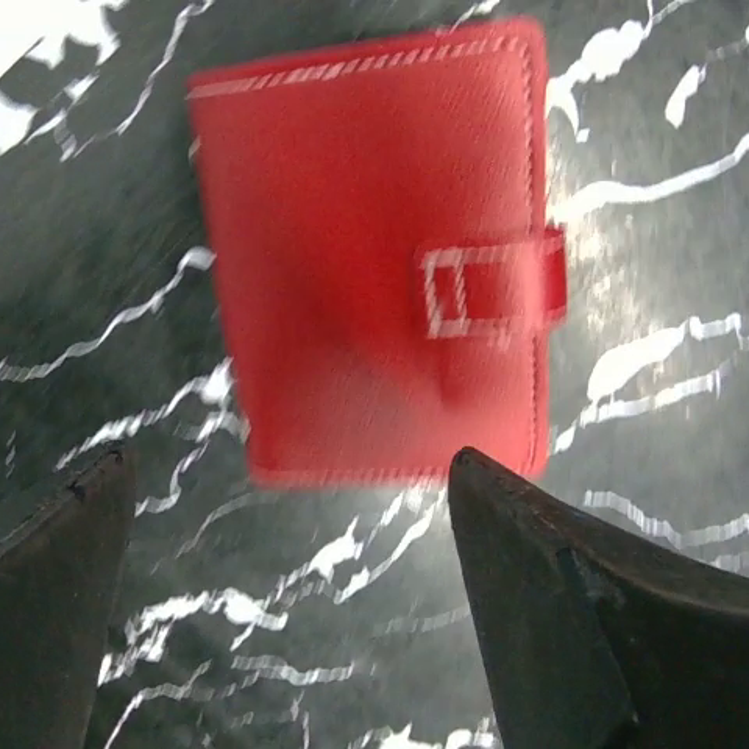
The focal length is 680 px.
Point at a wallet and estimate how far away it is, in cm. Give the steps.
Location: (387, 245)
Edge pixels: (363, 42), (411, 480)
Apparent span = √((411 - 363)² + (480 - 42)²) = 441 px
Physical span ≈ 10.1 cm
Depth = focal length × physical span / apparent span = 680 × 10.1 / 441 = 15.6 cm
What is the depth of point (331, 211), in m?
0.146
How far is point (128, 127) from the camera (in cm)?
16.3
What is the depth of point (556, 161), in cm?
15.6
